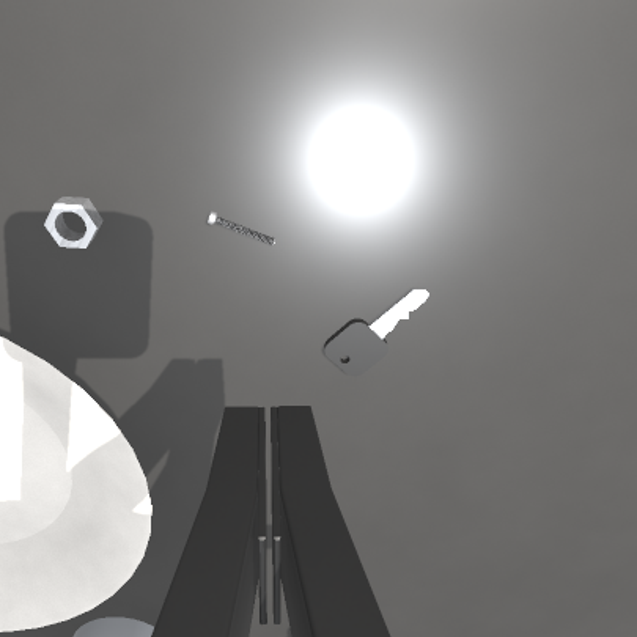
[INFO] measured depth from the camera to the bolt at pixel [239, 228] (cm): 19.8
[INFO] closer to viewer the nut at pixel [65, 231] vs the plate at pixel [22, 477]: nut
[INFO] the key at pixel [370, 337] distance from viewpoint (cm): 22.3
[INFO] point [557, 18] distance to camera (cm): 17.6
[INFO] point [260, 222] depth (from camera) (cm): 20.1
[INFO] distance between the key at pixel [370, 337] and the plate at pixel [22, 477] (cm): 17.3
